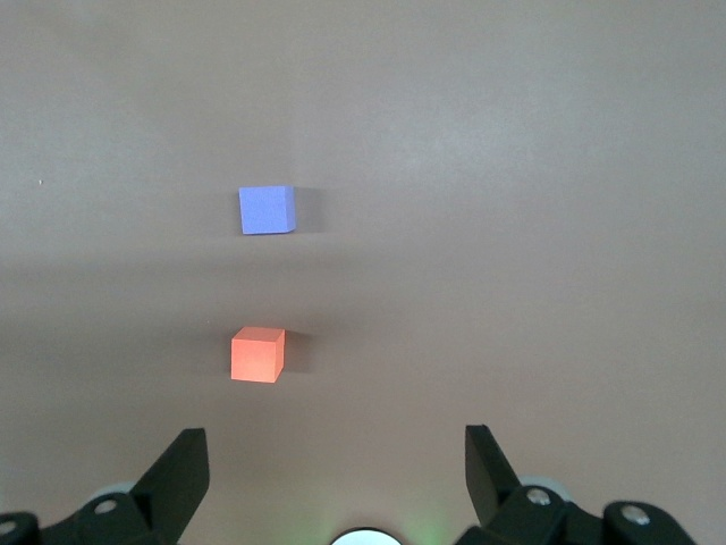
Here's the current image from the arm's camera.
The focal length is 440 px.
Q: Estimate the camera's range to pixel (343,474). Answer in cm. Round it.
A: ~71 cm
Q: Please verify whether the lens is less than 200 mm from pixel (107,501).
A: yes
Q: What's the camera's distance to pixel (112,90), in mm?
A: ~599 mm
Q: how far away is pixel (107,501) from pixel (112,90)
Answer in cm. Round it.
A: ~65 cm
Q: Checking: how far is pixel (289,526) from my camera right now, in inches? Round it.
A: ~29 in
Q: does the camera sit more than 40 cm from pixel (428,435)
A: yes
